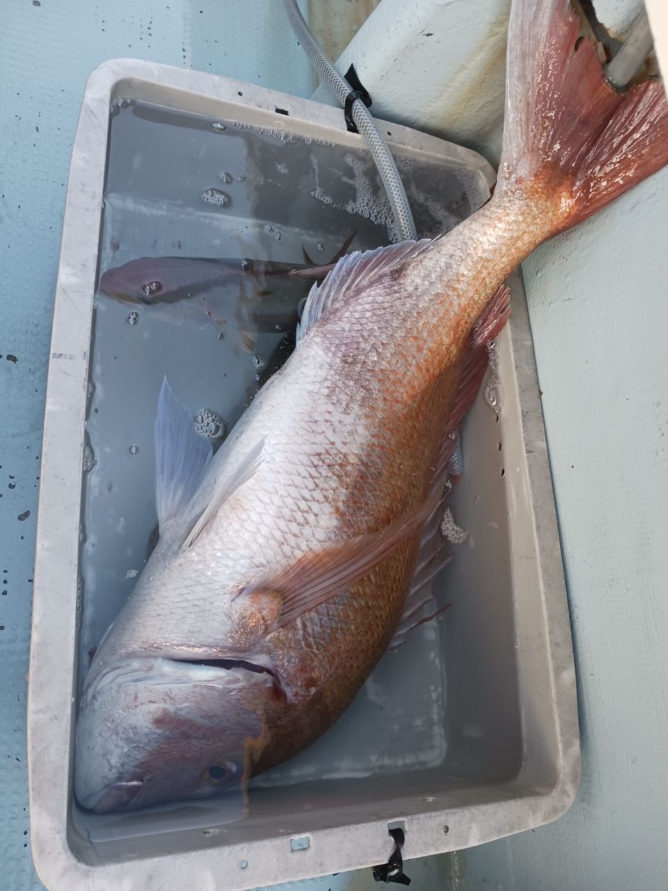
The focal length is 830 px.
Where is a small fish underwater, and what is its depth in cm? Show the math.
Position in the image: (215, 274)
Edges: (101, 282), (321, 278)
Apparent span = sqrt((321 - 101)^2 + (282 - 278)^2) = 220 px
Physical span ≈ 20.0 cm
Depth = focal length * physical span / apparent span = 830 * 20.0 / 220 = 75.5 cm
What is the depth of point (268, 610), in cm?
59.8
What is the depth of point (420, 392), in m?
0.666
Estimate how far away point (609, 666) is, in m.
0.659
